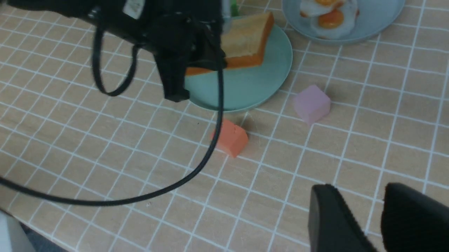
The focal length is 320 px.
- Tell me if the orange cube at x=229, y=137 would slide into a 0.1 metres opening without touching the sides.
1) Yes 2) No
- 1)
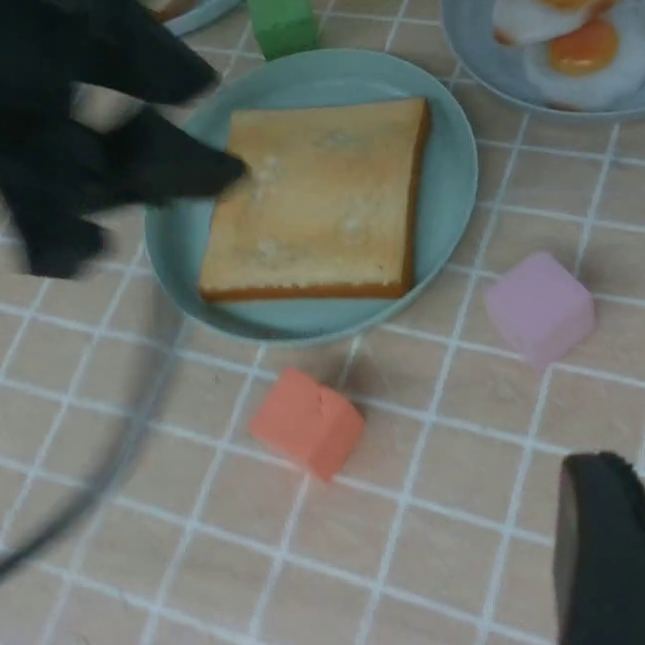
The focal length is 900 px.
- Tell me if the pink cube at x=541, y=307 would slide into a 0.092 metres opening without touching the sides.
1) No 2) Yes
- 2)
